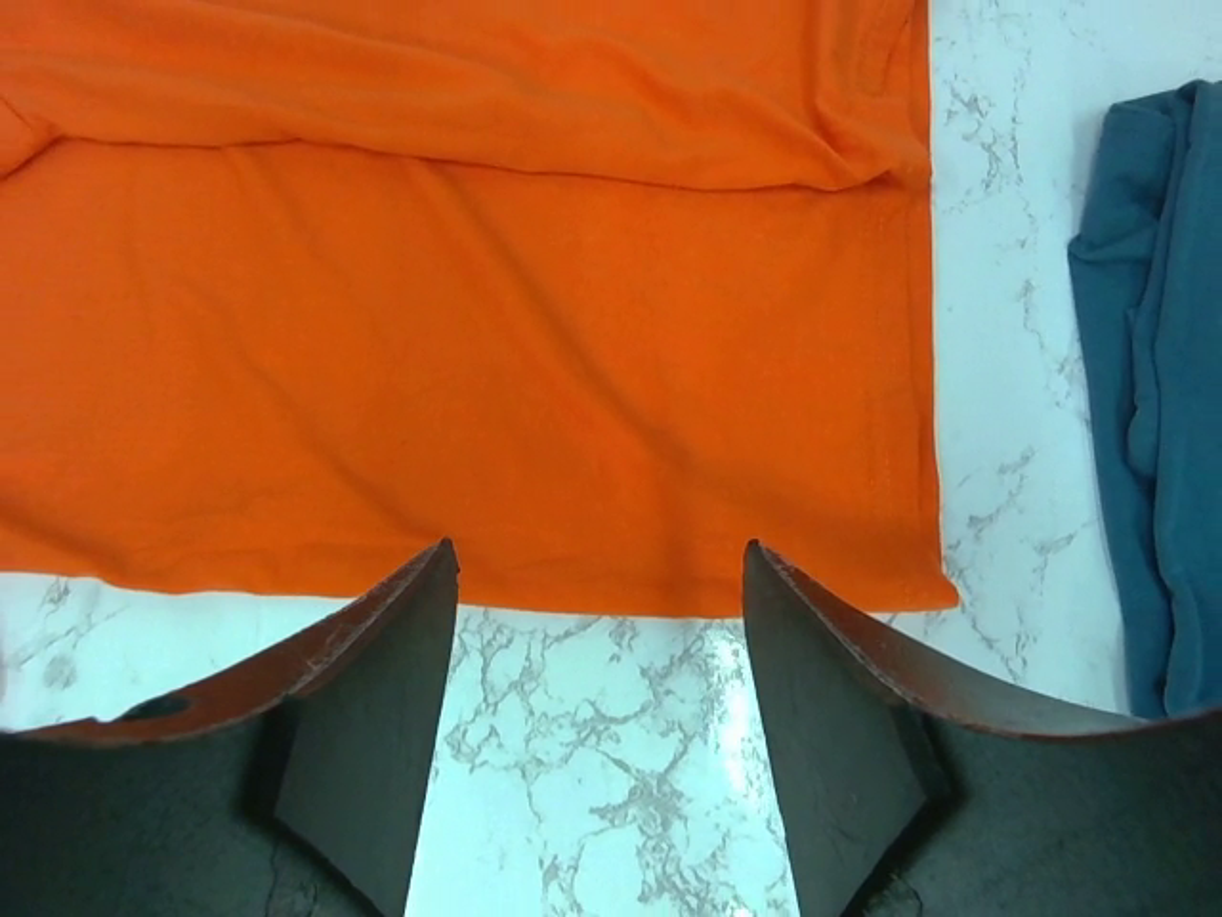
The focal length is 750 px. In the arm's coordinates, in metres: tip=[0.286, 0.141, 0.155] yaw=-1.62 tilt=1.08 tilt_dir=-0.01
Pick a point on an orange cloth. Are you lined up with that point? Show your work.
Orange cloth: pixel (541, 281)
Spot straight below the gripper: (623, 592)
Gap right in the picture ~ -0.032 m
Gap up in the picture ~ 0.127 m
Picture right, in the arm's axes = (cos(yaw), sin(yaw)) = (cos(-1.62), sin(-1.62)) = (-0.049, -0.999)
Picture up, in the arm's axes = (-sin(yaw), cos(yaw)) = (0.999, -0.049)
Move = gap right * picture right + gap up * picture up = -0.032 * (-0.049, -0.999) + 0.127 * (0.999, -0.049) = (0.128, 0.026) m
New position = tip + move = (0.286, 0.141) + (0.128, 0.026) = (0.414, 0.167) m
Distance to move = sqrt(0.128**2 + 0.026**2) = 0.131 m
Lined up (within 0.02 m)? 0.131 >= 0.02, so no
